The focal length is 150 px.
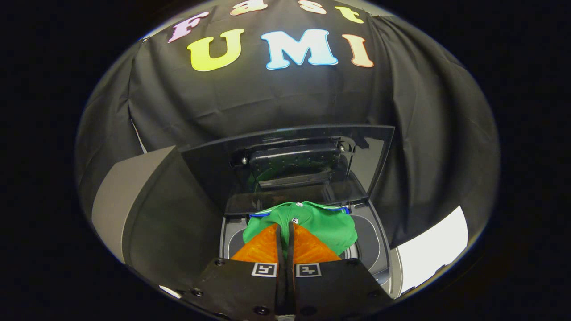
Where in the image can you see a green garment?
[325,225]

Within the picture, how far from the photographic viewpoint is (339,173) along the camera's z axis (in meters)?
0.261

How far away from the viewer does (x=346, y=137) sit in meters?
0.218

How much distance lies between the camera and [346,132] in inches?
8.35

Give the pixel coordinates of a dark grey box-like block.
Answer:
[147,209]

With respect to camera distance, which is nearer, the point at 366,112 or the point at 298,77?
the point at 298,77

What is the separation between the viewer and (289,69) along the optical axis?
0.561 m

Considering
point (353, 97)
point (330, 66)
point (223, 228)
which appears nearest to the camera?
point (223, 228)

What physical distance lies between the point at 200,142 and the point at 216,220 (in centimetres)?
64.2

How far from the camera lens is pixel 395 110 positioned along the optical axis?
600mm

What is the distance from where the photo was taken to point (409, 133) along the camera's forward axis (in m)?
0.575

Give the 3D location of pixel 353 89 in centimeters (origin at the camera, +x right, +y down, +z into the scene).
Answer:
(35.1, -48.8, 64.7)

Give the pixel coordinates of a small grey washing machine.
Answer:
[372,243]

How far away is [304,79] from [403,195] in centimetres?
92.5

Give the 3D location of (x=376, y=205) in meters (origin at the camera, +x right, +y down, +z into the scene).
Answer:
(0.632, 0.322, 0.893)

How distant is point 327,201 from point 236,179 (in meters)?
0.204

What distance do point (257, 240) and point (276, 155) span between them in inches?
5.83

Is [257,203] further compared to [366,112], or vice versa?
[366,112]

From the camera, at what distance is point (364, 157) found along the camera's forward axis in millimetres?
245

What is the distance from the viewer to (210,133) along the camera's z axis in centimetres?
72.0
